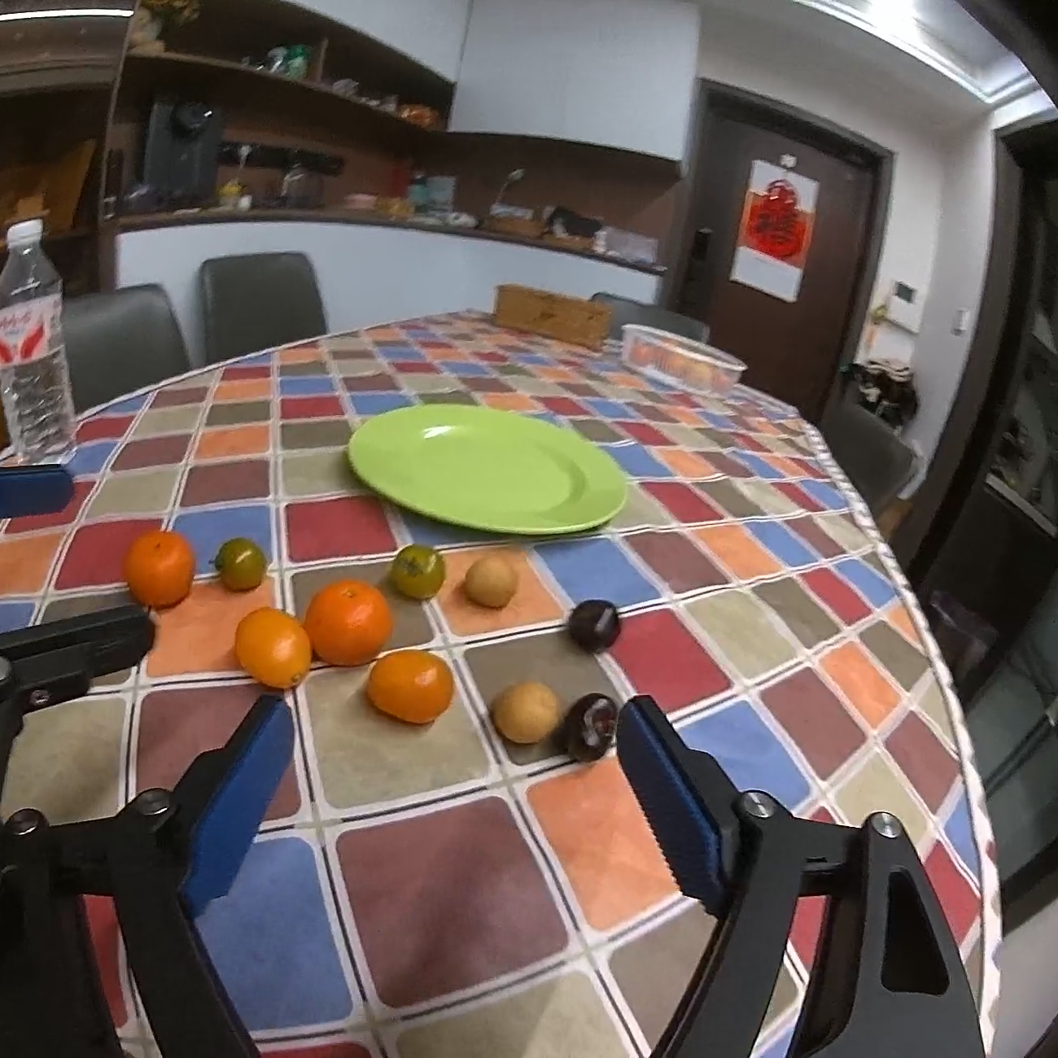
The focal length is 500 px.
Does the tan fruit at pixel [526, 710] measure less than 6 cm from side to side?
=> yes
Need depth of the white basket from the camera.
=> 80.1 cm
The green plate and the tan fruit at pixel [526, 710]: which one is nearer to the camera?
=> the tan fruit
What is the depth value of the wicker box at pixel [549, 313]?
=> 96.9 cm
